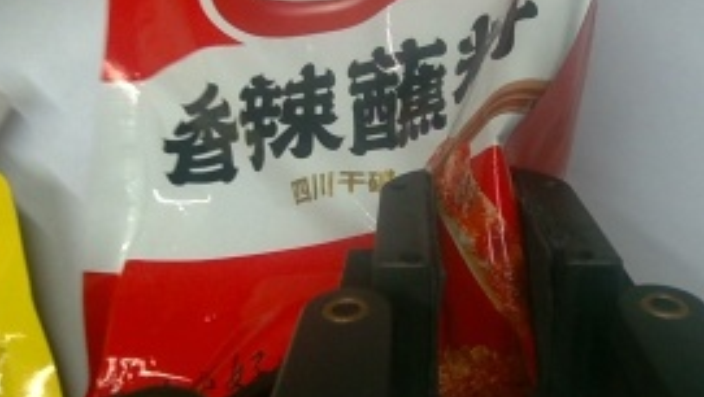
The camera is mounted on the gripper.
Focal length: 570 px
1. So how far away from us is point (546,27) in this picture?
Looks like 0.083 m.
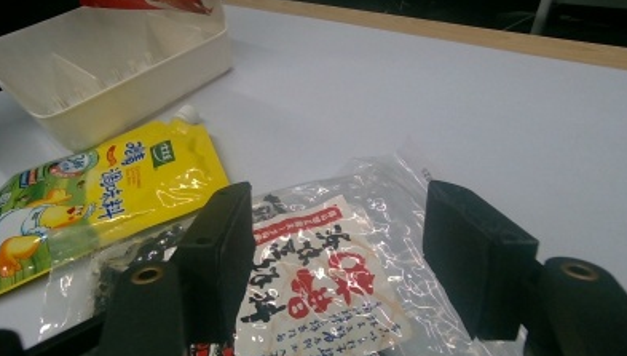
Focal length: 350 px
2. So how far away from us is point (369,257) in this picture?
Looks like 0.198 m.
